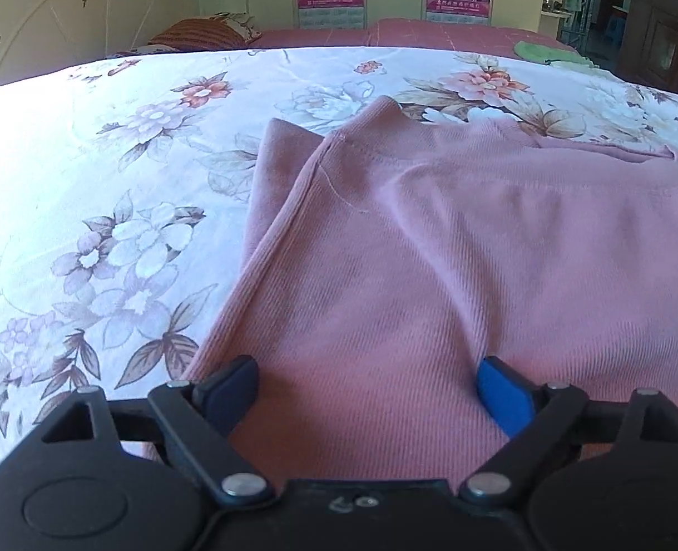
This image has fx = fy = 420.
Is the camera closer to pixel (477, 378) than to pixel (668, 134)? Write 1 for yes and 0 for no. 1
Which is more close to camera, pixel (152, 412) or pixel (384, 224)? pixel (152, 412)
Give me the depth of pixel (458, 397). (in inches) approximately 5.7 in
